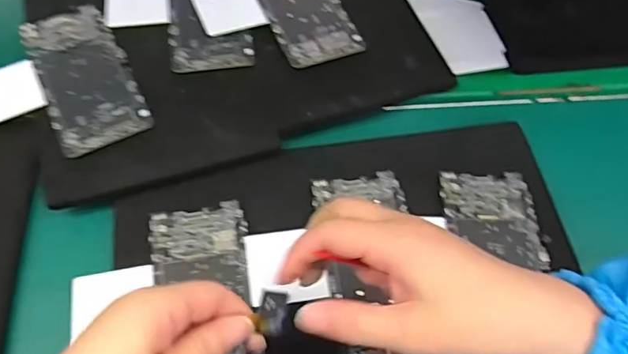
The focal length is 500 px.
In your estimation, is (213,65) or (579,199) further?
(579,199)

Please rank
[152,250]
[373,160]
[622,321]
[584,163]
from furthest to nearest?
1. [584,163]
2. [373,160]
3. [152,250]
4. [622,321]

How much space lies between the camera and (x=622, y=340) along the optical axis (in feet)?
0.742

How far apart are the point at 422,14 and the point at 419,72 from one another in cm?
7.4

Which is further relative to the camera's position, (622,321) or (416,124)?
(416,124)

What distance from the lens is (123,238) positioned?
1.243 ft

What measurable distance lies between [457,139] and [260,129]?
6.55 inches

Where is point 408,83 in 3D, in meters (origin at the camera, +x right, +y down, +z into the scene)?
(0.084, -0.083, 0.439)

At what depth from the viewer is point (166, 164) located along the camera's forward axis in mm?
397

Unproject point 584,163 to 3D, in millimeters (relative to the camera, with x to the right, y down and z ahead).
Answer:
(430, -21, 796)

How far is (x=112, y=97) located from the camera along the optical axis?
16.26 inches

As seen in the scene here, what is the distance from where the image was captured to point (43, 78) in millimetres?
422

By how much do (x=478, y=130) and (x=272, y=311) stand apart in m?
0.256

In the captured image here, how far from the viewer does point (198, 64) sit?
435mm

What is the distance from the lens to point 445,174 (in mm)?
408

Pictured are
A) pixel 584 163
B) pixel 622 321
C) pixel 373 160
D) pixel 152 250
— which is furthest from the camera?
pixel 584 163

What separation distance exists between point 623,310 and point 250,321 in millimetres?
184

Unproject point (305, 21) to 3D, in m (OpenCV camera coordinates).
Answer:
(-0.008, -0.145, 0.460)

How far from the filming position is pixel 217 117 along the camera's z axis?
1.356 ft

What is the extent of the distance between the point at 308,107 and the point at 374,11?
129 mm

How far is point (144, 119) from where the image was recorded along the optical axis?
409 millimetres

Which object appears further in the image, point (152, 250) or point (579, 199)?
point (579, 199)

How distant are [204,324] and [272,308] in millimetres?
36
